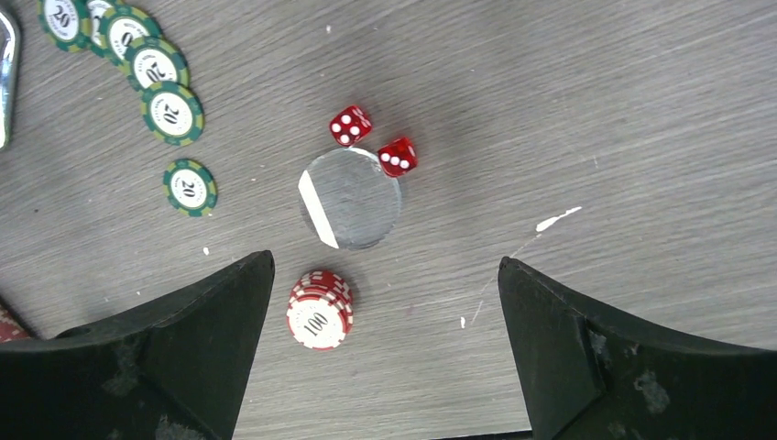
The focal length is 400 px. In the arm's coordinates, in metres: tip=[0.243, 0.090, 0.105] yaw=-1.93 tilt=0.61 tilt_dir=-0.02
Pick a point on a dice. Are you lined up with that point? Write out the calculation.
Dice: at (349, 126)
Where the gripper would land if it went straight down: (422, 201)
Offset right in the picture ~ -0.038 m
Offset up in the picture ~ 0.045 m
Picture right, in the arm's axes = (cos(yaw), sin(yaw)) = (cos(-1.93), sin(-1.93)) = (-0.352, -0.936)
Picture up, in the arm's axes = (-sin(yaw), cos(yaw)) = (0.936, -0.352)
Move = offset right * picture right + offset up * picture up = -0.038 * (-0.352, -0.936) + 0.045 * (0.936, -0.352) = (0.055, 0.020) m
New position = tip + move = (0.243, 0.090) + (0.055, 0.020) = (0.298, 0.110) m
Distance to move = sqrt(0.055**2 + 0.020**2) = 0.059 m
Lined up (within 0.02 m)? 0.059 >= 0.02, so no
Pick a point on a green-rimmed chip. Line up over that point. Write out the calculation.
Green-rimmed chip: at (190, 183)
Where the gripper would land if it went straight down: (422, 201)
Offset right in the picture ~ -0.156 m
Offset up in the picture ~ 0.005 m
Picture right, in the arm's axes = (cos(yaw), sin(yaw)) = (cos(-1.93), sin(-1.93)) = (-0.352, -0.936)
Picture up, in the arm's axes = (-sin(yaw), cos(yaw)) = (0.936, -0.352)
Move = offset right * picture right + offset up * picture up = -0.156 * (-0.352, -0.936) + 0.005 * (0.936, -0.352) = (0.060, 0.144) m
New position = tip + move = (0.243, 0.090) + (0.060, 0.144) = (0.303, 0.234) m
Distance to move = sqrt(0.060**2 + 0.144**2) = 0.156 m
Lined up before moving (within 0.02 m)? 0.156 >= 0.02, so no
